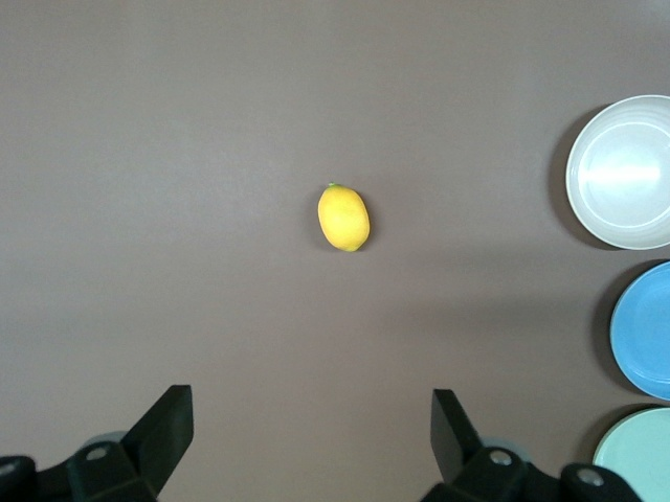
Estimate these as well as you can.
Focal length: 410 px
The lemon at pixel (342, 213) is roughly 6 centimetres across.
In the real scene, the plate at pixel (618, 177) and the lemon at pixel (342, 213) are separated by 37 centimetres, point to point.
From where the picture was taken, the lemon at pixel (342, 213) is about 50 centimetres away.
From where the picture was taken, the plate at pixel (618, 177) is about 54 centimetres away.
